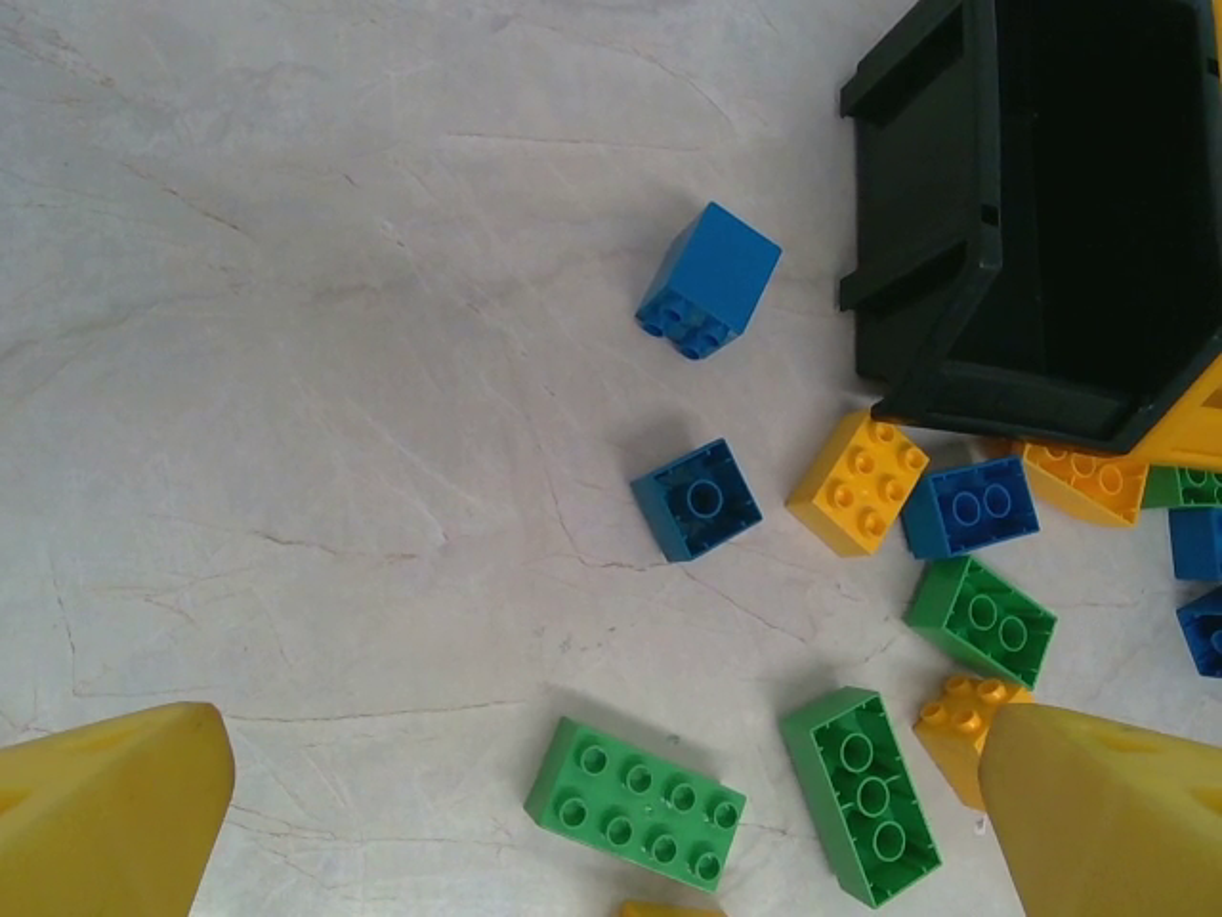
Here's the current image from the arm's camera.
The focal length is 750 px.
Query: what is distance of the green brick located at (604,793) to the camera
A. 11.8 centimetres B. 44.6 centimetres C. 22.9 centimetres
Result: C
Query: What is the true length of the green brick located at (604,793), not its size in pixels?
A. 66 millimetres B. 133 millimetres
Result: A
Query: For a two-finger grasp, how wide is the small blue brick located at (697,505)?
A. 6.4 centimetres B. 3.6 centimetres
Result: B
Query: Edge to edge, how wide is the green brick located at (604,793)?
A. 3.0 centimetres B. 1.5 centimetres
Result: A
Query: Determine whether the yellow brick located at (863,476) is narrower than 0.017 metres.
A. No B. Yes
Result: A
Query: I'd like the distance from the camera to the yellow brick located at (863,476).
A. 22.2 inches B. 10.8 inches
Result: B
